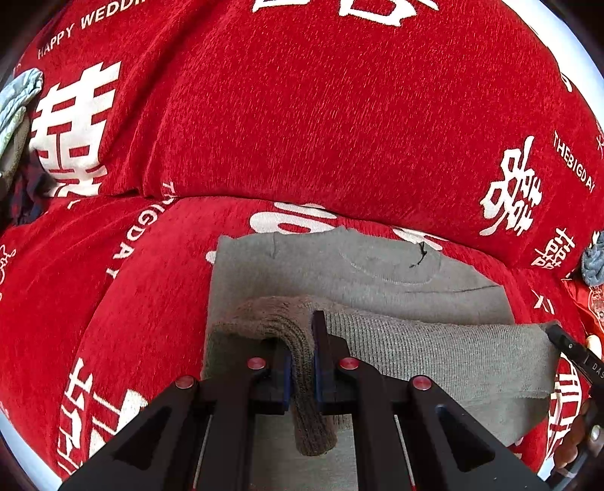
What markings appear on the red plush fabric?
White Chinese characters and English lettering
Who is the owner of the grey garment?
The photo cannot tell who owns it.
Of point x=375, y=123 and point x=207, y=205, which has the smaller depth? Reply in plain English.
Looks like point x=375, y=123.
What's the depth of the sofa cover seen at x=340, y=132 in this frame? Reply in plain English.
Depth: 0.248 meters.
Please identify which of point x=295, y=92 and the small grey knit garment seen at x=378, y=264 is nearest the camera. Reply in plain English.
The closer one is point x=295, y=92.
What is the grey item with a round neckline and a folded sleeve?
A grey long-sleeved top
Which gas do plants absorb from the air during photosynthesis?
Carbon dioxide
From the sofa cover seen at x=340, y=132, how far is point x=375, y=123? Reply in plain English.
Somewhere around 0.045 meters.
